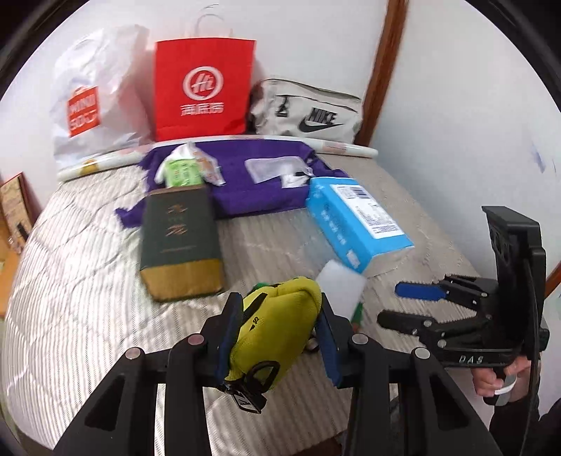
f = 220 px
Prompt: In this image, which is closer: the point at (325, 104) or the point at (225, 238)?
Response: the point at (225, 238)

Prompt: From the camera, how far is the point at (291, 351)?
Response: 9.8 centimeters

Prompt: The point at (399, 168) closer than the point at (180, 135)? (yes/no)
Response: no

